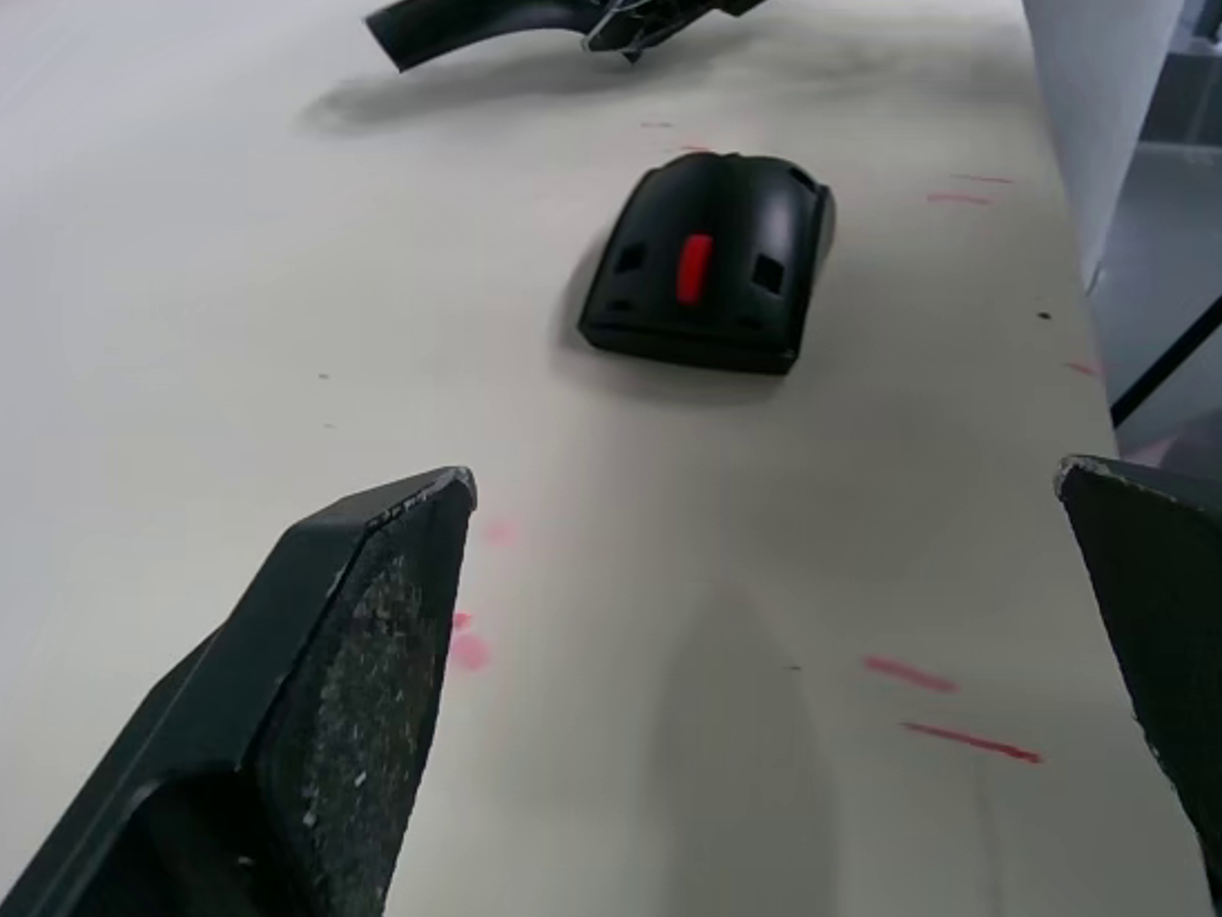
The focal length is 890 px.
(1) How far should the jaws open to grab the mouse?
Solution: I'd say 5.8 cm.
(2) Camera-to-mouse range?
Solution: 23.2 cm from the camera.
